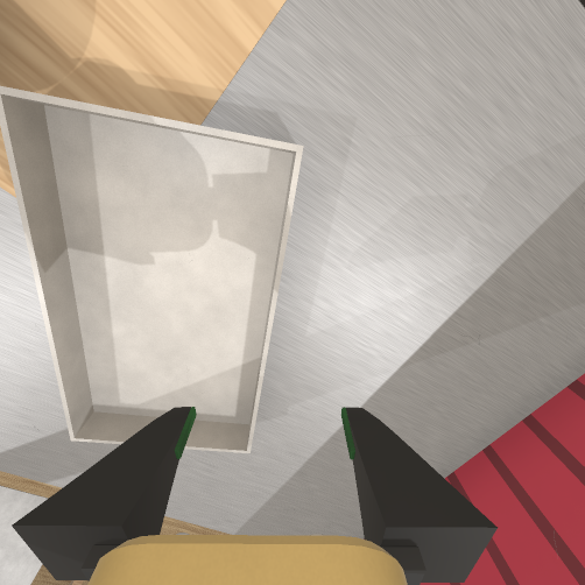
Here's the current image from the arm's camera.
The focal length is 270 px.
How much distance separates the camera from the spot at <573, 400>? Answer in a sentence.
That's 25.8cm.
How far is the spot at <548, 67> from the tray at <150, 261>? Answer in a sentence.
They're about 26.6cm apart.
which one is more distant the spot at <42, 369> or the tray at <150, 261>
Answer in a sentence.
The spot at <42, 369>, it's more distant.
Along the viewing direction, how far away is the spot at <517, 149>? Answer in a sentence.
The camera is 17.4cm from the spot at <517, 149>.
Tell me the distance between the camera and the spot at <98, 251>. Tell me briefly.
Estimated at 18.1cm.
